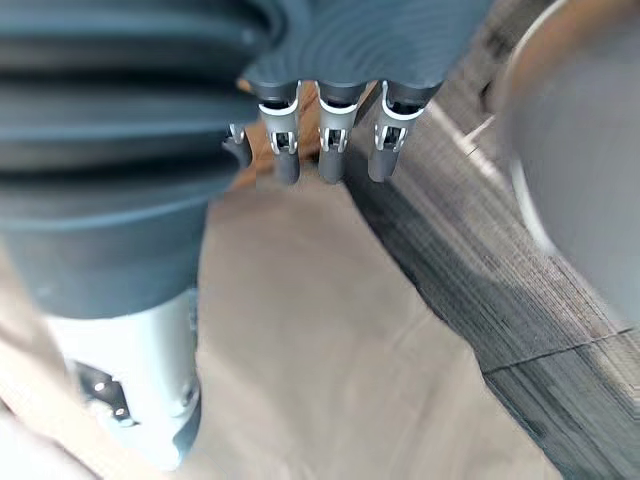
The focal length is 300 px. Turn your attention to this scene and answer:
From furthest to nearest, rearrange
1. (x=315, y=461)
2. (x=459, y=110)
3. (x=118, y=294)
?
(x=459, y=110) > (x=315, y=461) > (x=118, y=294)

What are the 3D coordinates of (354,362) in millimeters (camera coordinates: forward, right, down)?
(416, 59, 153)

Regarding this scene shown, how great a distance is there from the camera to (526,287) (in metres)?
0.588

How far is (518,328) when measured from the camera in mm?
641

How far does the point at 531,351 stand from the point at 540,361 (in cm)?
3.0

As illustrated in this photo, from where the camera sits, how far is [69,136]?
0.046 m

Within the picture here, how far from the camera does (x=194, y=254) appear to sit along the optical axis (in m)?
0.075

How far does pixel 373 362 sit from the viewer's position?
432 mm

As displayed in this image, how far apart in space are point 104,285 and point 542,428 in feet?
3.203

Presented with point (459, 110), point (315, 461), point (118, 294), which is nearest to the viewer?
point (118, 294)

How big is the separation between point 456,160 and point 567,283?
11.97 inches

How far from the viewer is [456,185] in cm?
59.0

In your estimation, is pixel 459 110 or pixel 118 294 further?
pixel 459 110

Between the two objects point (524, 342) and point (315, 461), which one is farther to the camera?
point (524, 342)

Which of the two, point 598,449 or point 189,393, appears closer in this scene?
point 189,393

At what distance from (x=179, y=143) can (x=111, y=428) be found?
8.8cm

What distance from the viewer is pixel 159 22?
0.041 meters

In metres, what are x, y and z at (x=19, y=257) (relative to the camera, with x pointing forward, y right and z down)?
(0.059, -0.057, 0.001)

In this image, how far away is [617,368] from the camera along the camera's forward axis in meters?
0.568

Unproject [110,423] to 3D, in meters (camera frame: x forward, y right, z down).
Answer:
(0.089, -0.059, 0.051)

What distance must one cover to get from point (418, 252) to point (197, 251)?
0.669 m

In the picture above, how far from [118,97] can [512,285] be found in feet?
2.323

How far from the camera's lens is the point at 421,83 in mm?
80
